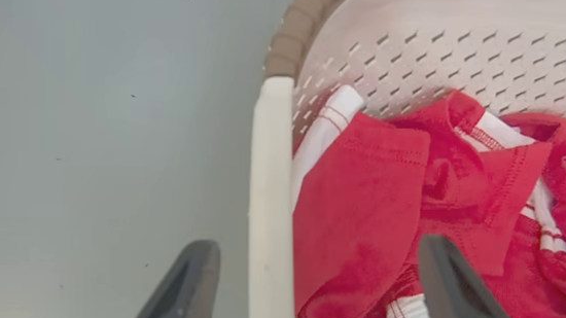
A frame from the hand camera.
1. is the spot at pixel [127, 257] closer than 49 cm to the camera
yes
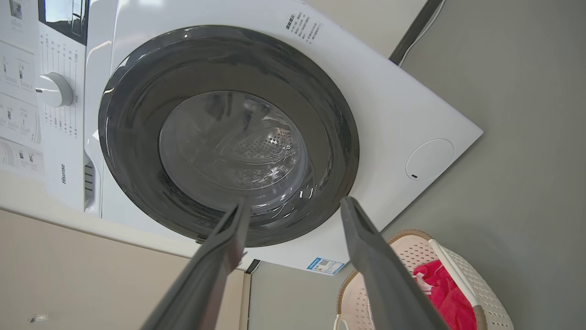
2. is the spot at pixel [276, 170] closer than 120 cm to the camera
yes
